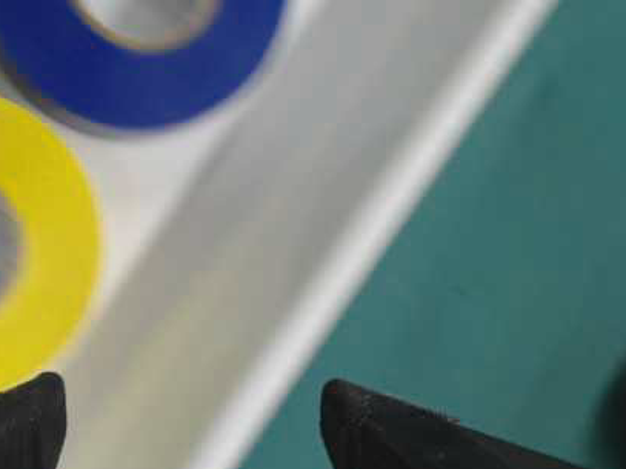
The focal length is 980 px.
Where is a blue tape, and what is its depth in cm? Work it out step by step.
Pixel: (113, 85)
Edges: (6, 65), (257, 65)
Size in the image = 257 - 6 = 251 px
True size ~ 6.0 cm
Distance = focal length * true size / size in the image = 980 * 6.0 / 251 = 23.4 cm
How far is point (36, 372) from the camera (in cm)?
23.9
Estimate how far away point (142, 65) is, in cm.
23.0
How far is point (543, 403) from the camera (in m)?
0.284
